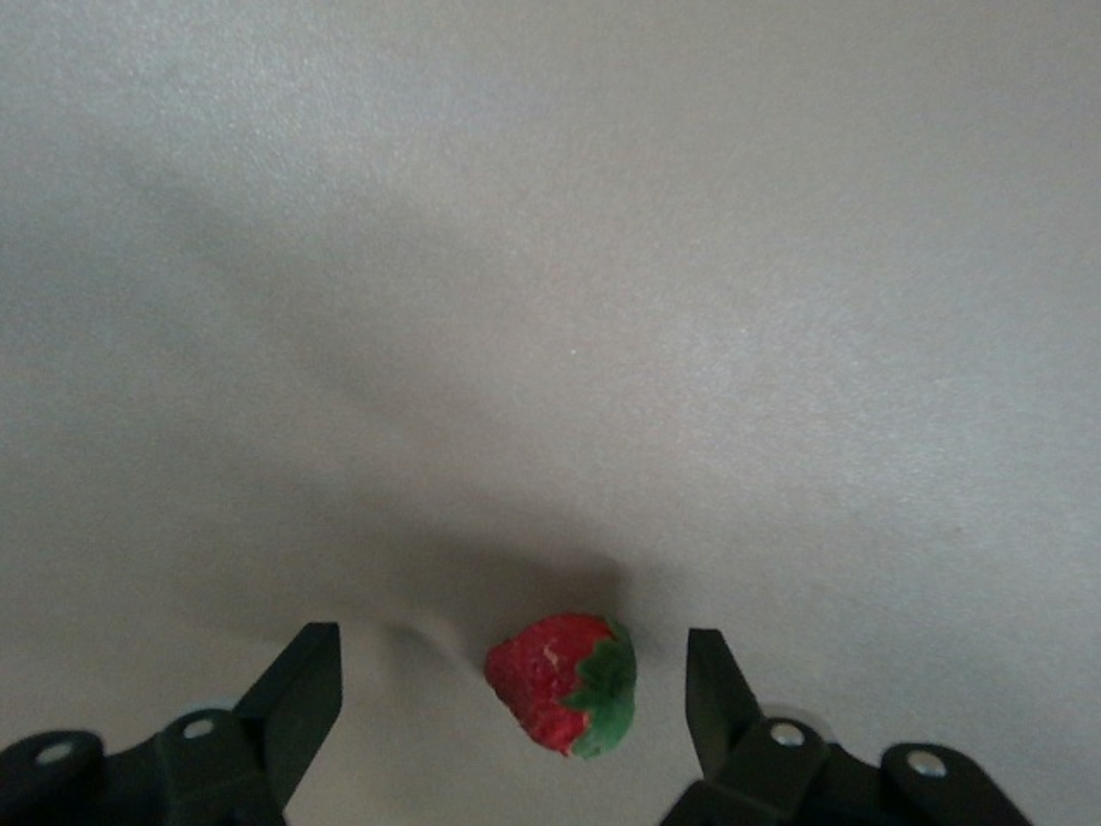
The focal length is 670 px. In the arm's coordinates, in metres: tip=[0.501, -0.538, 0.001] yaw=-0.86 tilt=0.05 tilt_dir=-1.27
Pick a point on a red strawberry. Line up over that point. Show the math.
Red strawberry: at (563, 675)
Where the gripper would land: (513, 672)
Offset right in the picture ≈ 0.011 m
Offset up in the picture ≈ 0.010 m
Picture right, in the arm's axes = (cos(yaw), sin(yaw)) = (cos(-0.86), sin(-0.86)) = (0.652, -0.758)
Picture up, in the arm's axes = (-sin(yaw), cos(yaw)) = (0.758, 0.652)
Move = offset right × picture right + offset up × picture up = 0.011 × (0.652, -0.758) + 0.010 × (0.758, 0.652) = (0.015, -0.002) m
New position = tip + move = (0.501, -0.538) + (0.015, -0.002) = (0.516, -0.540) m
Length of the move = √(0.015² + (-0.002)²) = 0.015 m
Lined up before moving (within 0.02 m)? 0.015 < 0.02, so yes
